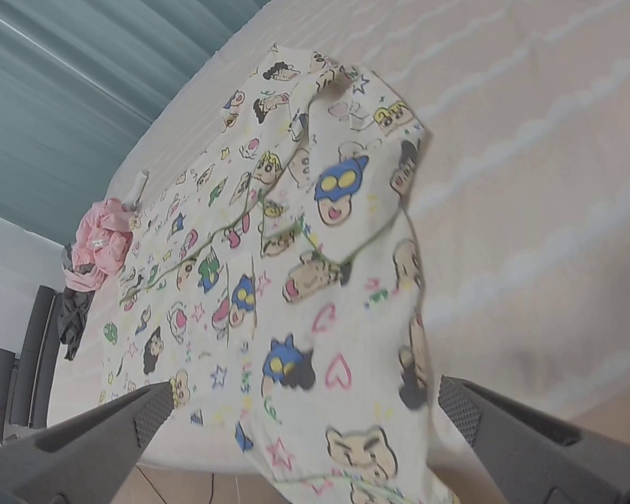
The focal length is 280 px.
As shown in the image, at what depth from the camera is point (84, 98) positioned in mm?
1209

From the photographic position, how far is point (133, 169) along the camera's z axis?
1026 mm

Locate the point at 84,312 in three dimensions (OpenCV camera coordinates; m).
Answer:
(-0.682, 0.182, 0.661)

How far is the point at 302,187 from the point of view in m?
0.270

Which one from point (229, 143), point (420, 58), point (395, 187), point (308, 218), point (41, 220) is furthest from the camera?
point (41, 220)

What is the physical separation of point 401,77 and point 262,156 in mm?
182

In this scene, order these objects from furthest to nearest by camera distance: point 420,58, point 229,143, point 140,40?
point 140,40
point 229,143
point 420,58

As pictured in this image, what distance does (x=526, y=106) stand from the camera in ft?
0.536

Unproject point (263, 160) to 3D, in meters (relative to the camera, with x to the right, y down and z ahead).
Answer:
(-0.061, -0.109, 0.319)

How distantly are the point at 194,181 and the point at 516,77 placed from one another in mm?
468

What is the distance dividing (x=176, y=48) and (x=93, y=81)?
542 millimetres

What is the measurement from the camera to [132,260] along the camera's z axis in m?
0.526

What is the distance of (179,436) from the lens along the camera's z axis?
251 mm

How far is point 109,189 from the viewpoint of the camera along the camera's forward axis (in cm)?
134.7

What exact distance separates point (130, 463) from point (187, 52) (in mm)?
1754

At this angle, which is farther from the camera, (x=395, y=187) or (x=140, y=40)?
(x=140, y=40)

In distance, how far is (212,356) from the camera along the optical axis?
0.837 feet

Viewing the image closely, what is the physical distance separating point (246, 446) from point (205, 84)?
1.020m

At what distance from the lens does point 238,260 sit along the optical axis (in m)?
0.287

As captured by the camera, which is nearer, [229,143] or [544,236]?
[544,236]

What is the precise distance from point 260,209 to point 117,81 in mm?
1691

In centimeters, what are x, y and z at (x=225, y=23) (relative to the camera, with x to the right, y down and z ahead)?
(-45.6, -120.2, 115.9)

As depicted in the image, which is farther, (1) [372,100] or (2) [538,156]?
(1) [372,100]
